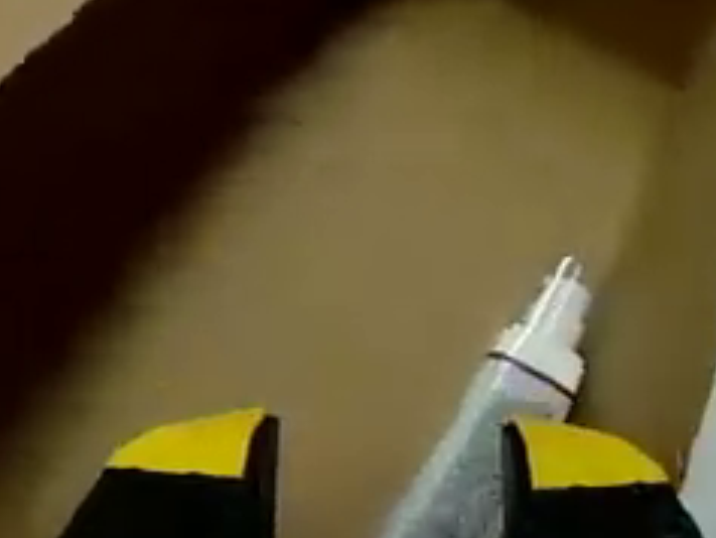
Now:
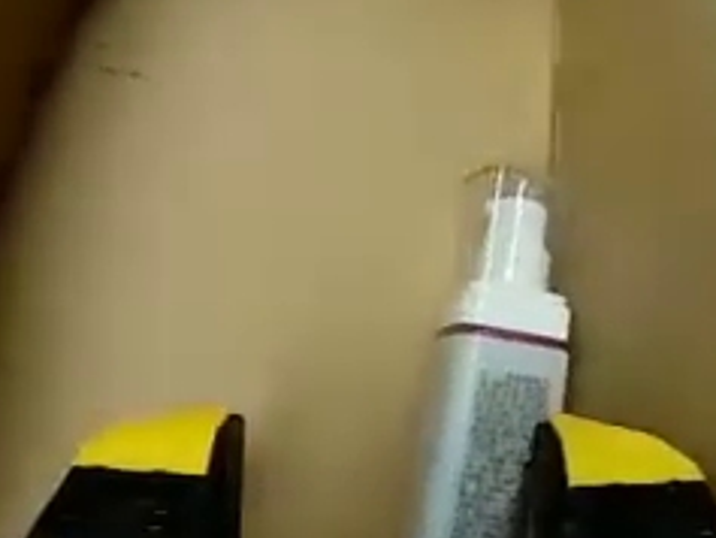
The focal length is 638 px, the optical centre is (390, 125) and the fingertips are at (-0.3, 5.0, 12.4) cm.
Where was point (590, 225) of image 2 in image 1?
[618, 314]
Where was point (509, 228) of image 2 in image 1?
[558, 299]
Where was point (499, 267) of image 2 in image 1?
[542, 324]
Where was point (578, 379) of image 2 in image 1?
[575, 420]
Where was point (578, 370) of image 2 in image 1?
[577, 415]
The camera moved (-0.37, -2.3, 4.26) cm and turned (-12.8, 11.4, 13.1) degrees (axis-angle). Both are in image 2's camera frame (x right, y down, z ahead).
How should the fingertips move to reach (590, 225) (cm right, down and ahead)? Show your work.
In image 1: (618, 314)
Lens distortion: large, but it mostly cancels out here
With the camera's turn undone = (618, 314) rotated by (12.8, -11.4, -13.1) degrees = (496, 124)
Parallax in y = 124 - 225 = -101 px
Pixels from centre = 124 - 125 = -1 px
Depth = (focal length * move down - pixels from centre * move ahead) / parallax = (638 * (-2.3) - (-1) * 4.26) / (-101) = (-1467.4 - (-4.26)) / (-101) = -1463.14 / (-101) = 14.5 cm
Right of the camera: about 4.8 cm
Down from the camera: about 2.4 cm
Offset = (right, down, depth) - fingertips = (4.8, 2.4, 14.5) - (-0.3, 5.0, 12.4) = (5.1, -2.6, 2.1) cm
Would the fingertips close on that exact spot? no
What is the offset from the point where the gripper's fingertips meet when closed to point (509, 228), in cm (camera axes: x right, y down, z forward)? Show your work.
In image 1: (558, 299)
Lens distortion: small
With the camera's turn undone = (558, 299) rotated by (12.8, -11.4, -13.1) degrees = (442, 124)
Parallax in y = 124 - 228 = -104 px
Pixels from centre = 124 - 125 = -1 px
Depth = (focal length * move down - pixels from centre * move ahead) / parallax = (638 * (-2.3) - (-1) * 4.26) / (-104) = (-1467.4 - (-4.26)) / (-104) = -1463.14 / (-104) = 14.1 cm
Right of the camera = (x - centre x) * depth / focal length = (509 - 390) * 14.1 / 638 = 2.6 cm
Down from the camera = (y - centre y) * depth / focal length = (228 - 125) * 14.1 / 638 = 2.3 cm
Offset = (right, down, depth) - fingertips = (2.6, 2.3, 14.1) - (-0.3, 5.0, 12.4) = (2.9, -2.7, 1.7) cm
Would the fingertips close on that exact spot? no
